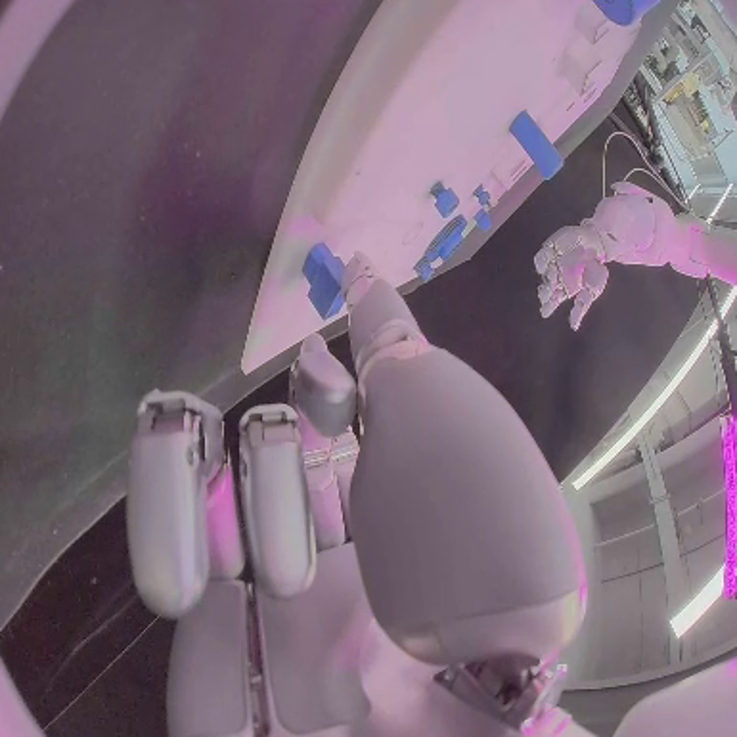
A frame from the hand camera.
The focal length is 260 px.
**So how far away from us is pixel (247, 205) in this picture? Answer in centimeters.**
~8.2 centimeters

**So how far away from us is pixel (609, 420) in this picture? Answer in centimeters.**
~93.4 centimeters

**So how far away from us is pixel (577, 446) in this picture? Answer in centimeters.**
~102.0 centimeters

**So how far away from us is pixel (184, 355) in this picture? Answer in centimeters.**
~11.2 centimeters

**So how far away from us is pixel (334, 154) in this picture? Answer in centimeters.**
~7.8 centimeters

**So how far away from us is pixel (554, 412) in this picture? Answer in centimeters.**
~104.5 centimeters

